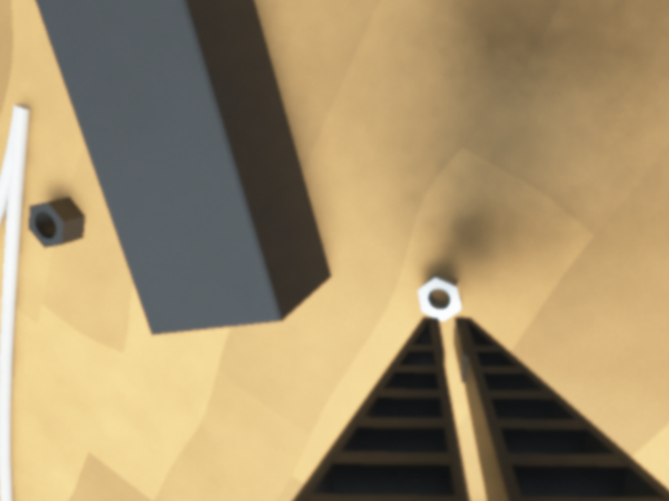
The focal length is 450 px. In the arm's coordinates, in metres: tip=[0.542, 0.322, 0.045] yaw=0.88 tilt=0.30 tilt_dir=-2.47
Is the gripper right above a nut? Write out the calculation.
Nut: at (440, 306)
Where the gripper would land: (453, 308)
Offset right in the image ≈ -0.005 m
Offset up in the image ≈ -0.002 m
Image right, in the arm's axes = (cos(yaw), sin(yaw)) = (cos(0.88), sin(0.88)) = (0.637, 0.771)
Image up, in the arm's axes = (-sin(yaw), cos(yaw)) = (-0.771, 0.637)
Move = offset right × image right + offset up × image up = -0.005 × (0.637, 0.771) + (-0.002) × (-0.771, 0.637) = (-0.002, -0.005) m
New position = tip + move = (0.542, 0.322) + (-0.002, -0.005) = (0.540, 0.317) m
Length of the move = √((-0.002)² + (-0.005)²) = 0.005 m
Lined up (within 0.02 m)? 0.005 < 0.02, so yes
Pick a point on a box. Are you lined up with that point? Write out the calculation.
Box: at (181, 115)
Where the gripper would land: (453, 308)
Offset right in the image ≈ -0.075 m
Offset up in the image ≈ 0.063 m
Image right, in the arm's axes = (cos(yaw), sin(yaw)) = (cos(0.88), sin(0.88)) = (0.637, 0.771)
Image up, in the arm's axes = (-sin(yaw), cos(yaw)) = (-0.771, 0.637)
Move = offset right × image right + offset up × image up = -0.075 × (0.637, 0.771) + 0.063 × (-0.771, 0.637) = (-0.096, -0.018) m
New position = tip + move = (0.542, 0.322) + (-0.096, -0.018) = (0.446, 0.304) m
Length of the move = √((-0.096)² + (-0.018)²) = 0.098 m
Lined up (within 0.02 m)? 0.098 ≥ 0.02, so no
